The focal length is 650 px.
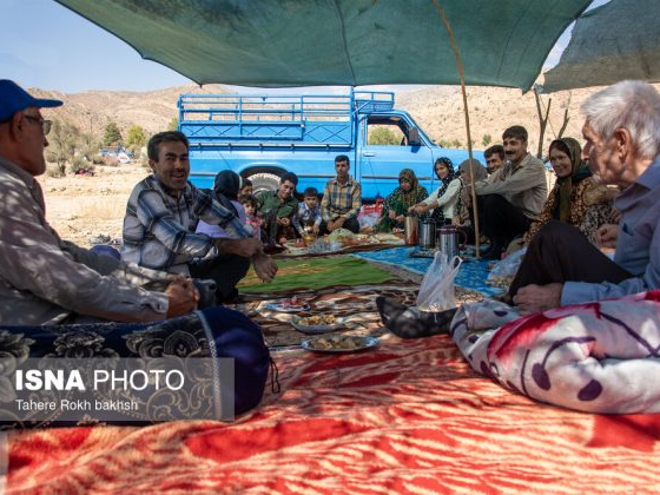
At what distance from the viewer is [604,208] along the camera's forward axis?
505cm

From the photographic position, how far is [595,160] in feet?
8.12

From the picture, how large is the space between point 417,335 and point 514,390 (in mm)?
1004

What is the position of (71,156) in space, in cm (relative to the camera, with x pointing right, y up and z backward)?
(-1166, 412, -2960)

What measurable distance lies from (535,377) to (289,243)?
6.60 m

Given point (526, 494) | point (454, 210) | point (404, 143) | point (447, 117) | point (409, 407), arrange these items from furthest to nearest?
point (447, 117) → point (404, 143) → point (454, 210) → point (409, 407) → point (526, 494)

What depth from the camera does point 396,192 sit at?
934 centimetres

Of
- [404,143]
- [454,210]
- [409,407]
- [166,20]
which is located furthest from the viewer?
[404,143]

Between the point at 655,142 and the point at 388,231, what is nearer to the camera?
the point at 655,142

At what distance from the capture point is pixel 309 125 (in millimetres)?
12631

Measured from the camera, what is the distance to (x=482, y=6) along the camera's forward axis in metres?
5.60

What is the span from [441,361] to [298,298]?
1.79 m

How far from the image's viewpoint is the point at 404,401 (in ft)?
7.43

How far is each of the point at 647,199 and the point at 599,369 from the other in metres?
0.72

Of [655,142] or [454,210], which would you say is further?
[454,210]

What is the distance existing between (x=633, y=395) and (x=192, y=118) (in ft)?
39.3

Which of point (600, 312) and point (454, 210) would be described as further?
point (454, 210)

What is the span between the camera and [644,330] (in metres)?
2.16

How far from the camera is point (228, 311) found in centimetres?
222

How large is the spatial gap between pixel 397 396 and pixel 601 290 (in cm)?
88

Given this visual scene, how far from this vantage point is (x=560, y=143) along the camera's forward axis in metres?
5.44

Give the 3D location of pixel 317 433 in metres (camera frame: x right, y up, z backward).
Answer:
(-0.04, -0.56, -1.97)

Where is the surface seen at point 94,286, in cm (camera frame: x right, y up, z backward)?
(-83, -14, -231)
